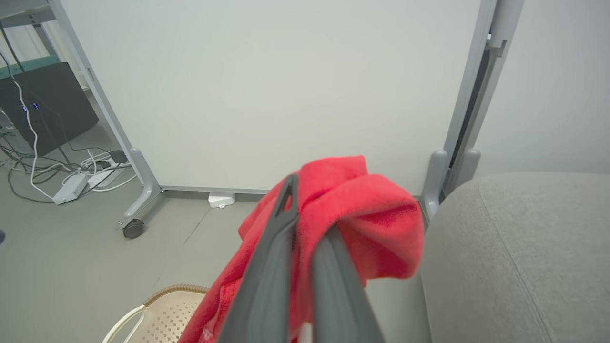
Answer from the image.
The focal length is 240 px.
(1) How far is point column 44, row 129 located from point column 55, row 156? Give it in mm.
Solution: 170mm.
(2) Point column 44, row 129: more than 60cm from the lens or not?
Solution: Yes.
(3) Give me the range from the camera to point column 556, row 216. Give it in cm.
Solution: 26.5cm.
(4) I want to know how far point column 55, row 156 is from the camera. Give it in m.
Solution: 1.336m.
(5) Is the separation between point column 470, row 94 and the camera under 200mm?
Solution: No.
